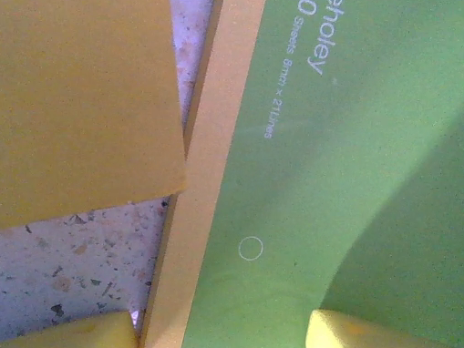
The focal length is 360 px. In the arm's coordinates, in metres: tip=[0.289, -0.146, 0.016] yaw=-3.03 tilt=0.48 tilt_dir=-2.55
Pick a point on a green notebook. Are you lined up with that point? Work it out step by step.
Green notebook: pixel (332, 160)
Going straight down, the gripper lands at: (214, 322)
Error right in the image ≈ 0.030 m
Error up in the image ≈ 0.043 m
Image right, in the arm's axes = (cos(yaw), sin(yaw)) = (cos(-3.03), sin(-3.03)) = (-0.994, -0.111)
Image up, in the arm's axes = (-sin(yaw), cos(yaw)) = (0.111, -0.994)
Move = error right × image right + error up × image up = 0.030 × (-0.994, -0.111) + 0.043 × (0.111, -0.994) = (-0.025, -0.046) m
Goal = tip + move = (0.289, -0.146) + (-0.025, -0.046) = (0.264, -0.192) m
Length of the move = √((-0.025)² + (-0.046)²) = 0.052 m
Lined up (within 0.02 m)? 0.052 ≥ 0.02, so no
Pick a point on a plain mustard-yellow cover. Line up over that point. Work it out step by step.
Plain mustard-yellow cover: pixel (41, 88)
Going straight down, the gripper lands at: (214, 322)
Error right in the image ≈ -0.036 m
Error up in the image ≈ 0.059 m
Image right, in the arm's axes = (cos(yaw), sin(yaw)) = (cos(-3.03), sin(-3.03)) = (-0.994, -0.111)
Image up, in the arm's axes = (-sin(yaw), cos(yaw)) = (0.111, -0.994)
Move = error right × image right + error up × image up = -0.036 × (-0.994, -0.111) + 0.059 × (0.111, -0.994) = (0.042, -0.055) m
Goal = tip + move = (0.289, -0.146) + (0.042, -0.055) = (0.331, -0.201) m
Length of the move = √(0.042² + (-0.055)²) = 0.069 m
Already lined up (within 0.02 m)? 0.069 ≥ 0.02, so no
